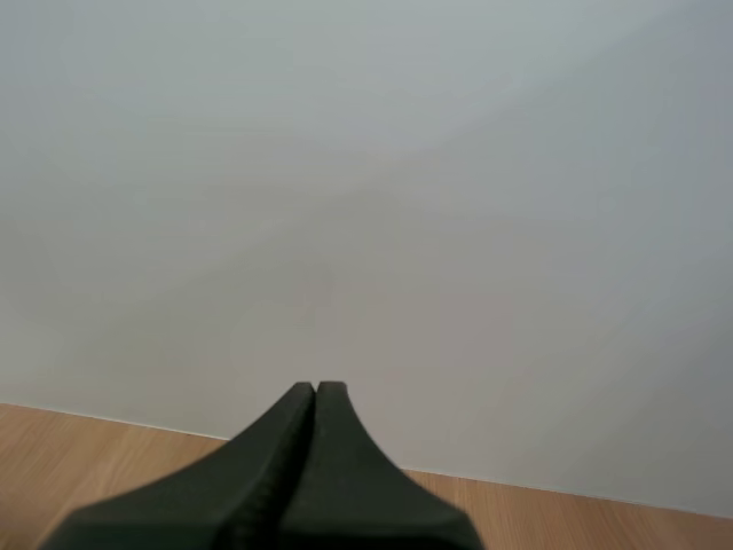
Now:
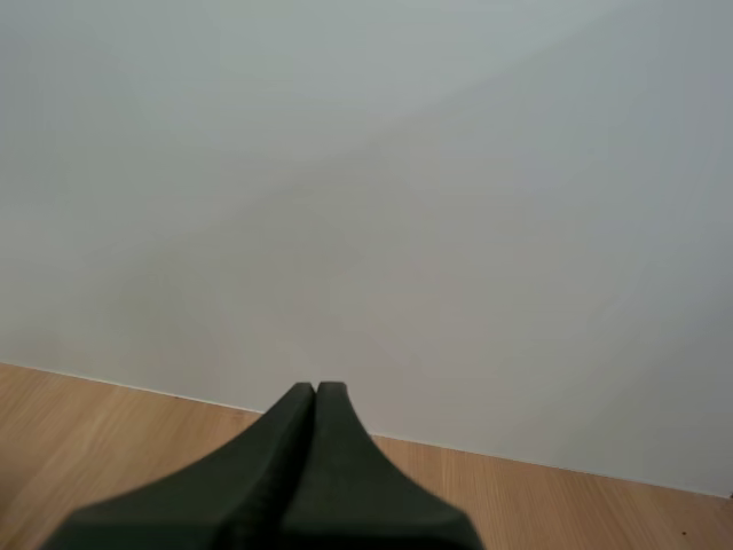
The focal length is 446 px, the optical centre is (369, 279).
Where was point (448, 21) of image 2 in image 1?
[438, 67]
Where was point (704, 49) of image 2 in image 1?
[687, 84]
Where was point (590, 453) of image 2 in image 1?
[603, 477]
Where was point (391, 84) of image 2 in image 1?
[386, 128]
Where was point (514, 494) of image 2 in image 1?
[528, 522]
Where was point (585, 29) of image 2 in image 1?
[571, 69]
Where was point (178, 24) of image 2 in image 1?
[181, 82]
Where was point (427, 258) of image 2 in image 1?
[430, 291]
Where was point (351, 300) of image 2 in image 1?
[356, 335]
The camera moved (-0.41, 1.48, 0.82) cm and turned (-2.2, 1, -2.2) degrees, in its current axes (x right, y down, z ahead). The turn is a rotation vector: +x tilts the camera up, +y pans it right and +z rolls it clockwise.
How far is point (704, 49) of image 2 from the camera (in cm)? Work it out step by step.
Match in image 1: (687, 84)
Lens distortion: small
Without the rotation = (687, 84) rotated by (2.2, -1, 2.2) degrees = (688, 78)
Shift in y = 78 − 49 = 29 px
Pixels from centre = 78 − 279 = -201 px
Depth = (focal length × move down − pixels from centre × move ahead) / shift = (446 × 1.48 − (-201) × 0.82) / 29 = (660.08 − (-164.82)) / 29 = 824.9 / 29 = 28.4 cm
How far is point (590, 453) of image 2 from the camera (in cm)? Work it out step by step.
Match in image 1: (603, 477)
Lens distortion: small
Without the rotation = (603, 477) rotated by (2.2, -1, 2.2) degrees = (582, 464)
Shift in y = 464 − 453 = 11 px
Pixels from centre = 464 − 279 = 185 px
Depth = (focal length × move down − pixels from centre × move ahead) / shift = (446 × 1.48 − 185 × 0.82) / 11 = (660.08 − 151.7) / 11 = 508.38 / 11 = 46.2 cm
